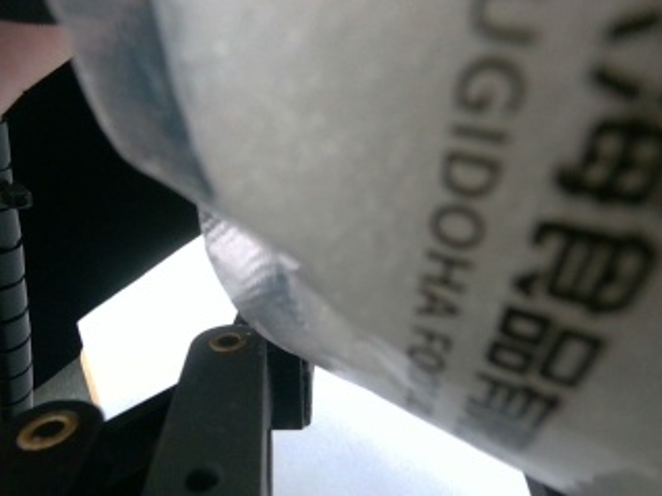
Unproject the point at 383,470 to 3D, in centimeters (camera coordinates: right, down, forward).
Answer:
(2.6, 10.8, 21.8)

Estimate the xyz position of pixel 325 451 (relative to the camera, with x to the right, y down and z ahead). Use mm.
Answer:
(-3, 106, 234)

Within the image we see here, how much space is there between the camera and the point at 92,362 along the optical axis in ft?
1.15

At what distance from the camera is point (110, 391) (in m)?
0.32

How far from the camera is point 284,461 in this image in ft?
0.78

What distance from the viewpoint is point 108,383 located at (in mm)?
326

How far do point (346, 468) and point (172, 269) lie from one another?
9.27 inches

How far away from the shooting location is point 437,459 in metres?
0.21

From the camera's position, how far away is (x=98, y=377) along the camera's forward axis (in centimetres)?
33.6

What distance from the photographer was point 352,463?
0.23 m

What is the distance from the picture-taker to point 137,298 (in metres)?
0.38

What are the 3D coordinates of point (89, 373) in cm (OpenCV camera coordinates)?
(-18.3, 9.5, 34.2)

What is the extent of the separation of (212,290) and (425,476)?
0.21 metres

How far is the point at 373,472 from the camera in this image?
21.9cm
